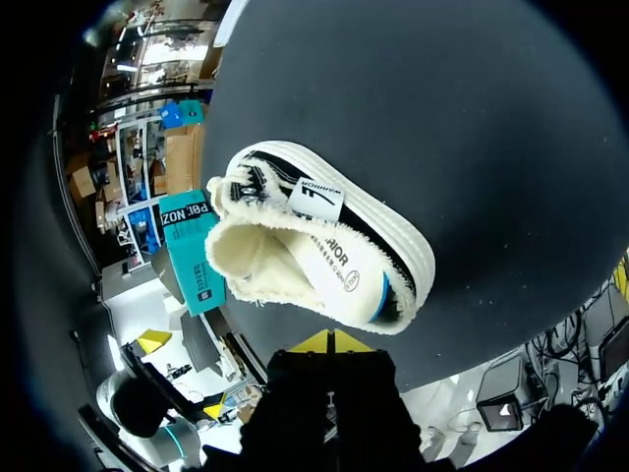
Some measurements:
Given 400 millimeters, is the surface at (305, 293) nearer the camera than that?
yes
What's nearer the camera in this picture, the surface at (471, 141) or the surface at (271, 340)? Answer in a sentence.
That's the surface at (471, 141).
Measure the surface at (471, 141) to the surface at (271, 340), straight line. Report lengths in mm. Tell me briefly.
approx 507 millimeters
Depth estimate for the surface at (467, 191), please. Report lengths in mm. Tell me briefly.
108 millimeters or so.
